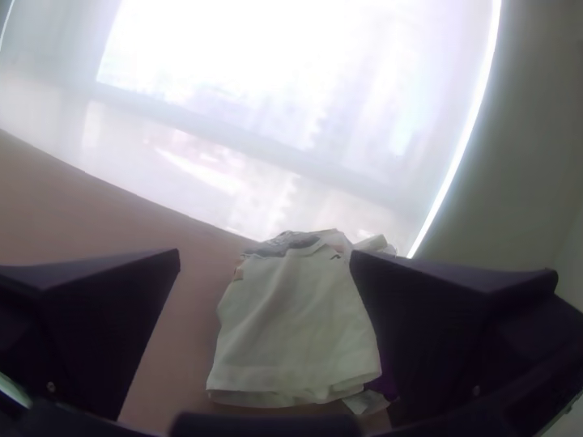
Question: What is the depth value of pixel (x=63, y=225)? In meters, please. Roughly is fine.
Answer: 0.36 meters

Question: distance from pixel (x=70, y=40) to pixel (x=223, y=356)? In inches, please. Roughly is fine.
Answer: 42 inches

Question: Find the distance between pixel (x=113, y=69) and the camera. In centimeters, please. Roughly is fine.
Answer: 64 centimeters

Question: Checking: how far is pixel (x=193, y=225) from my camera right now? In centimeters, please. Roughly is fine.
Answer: 57 centimeters

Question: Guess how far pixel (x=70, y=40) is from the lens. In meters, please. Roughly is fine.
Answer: 0.58 meters

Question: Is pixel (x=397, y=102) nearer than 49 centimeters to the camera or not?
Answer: no

